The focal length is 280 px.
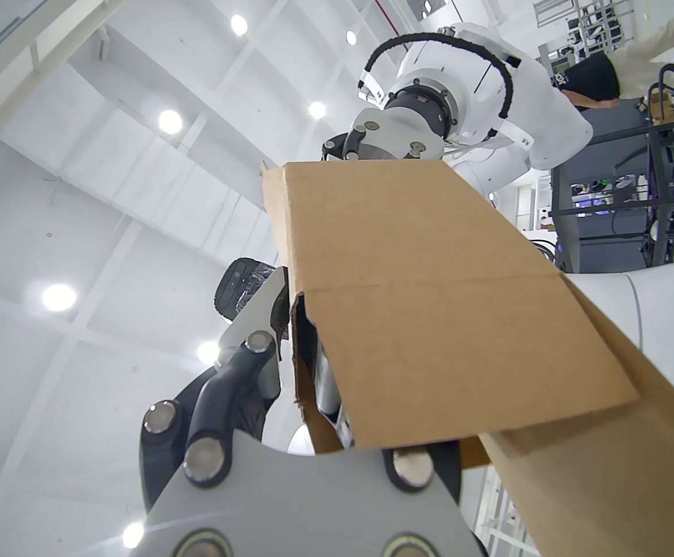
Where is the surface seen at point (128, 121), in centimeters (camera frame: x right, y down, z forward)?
(-281.6, -211.3, 337.1)

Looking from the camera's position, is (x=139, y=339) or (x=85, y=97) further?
(x=139, y=339)

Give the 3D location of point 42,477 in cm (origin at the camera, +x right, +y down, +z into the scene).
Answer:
(-380.0, 259.4, 298.0)

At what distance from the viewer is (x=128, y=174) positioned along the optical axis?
3419mm

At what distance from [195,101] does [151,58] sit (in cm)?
75.1

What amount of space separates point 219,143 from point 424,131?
4894mm

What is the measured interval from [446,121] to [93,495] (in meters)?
5.603

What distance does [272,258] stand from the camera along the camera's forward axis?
14.433 feet

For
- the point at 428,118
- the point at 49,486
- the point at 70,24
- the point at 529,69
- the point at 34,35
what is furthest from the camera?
the point at 49,486

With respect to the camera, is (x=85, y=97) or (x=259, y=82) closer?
(x=85, y=97)

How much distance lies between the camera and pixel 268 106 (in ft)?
14.551

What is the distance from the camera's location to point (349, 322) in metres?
0.075

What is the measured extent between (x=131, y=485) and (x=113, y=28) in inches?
251.74

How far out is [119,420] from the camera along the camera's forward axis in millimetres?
3677

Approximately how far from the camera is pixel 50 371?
3.232 m

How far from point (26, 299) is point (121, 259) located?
1239mm

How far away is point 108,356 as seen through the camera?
12.118 feet

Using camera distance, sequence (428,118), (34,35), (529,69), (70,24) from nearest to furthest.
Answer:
(428,118) < (529,69) < (34,35) < (70,24)

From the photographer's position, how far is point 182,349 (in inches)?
168.32

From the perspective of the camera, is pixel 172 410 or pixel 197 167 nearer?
pixel 172 410

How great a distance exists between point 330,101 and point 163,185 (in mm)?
3491

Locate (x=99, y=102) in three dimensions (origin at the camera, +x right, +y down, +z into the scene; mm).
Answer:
(-3113, -2306, 3182)

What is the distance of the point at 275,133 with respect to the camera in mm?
4447
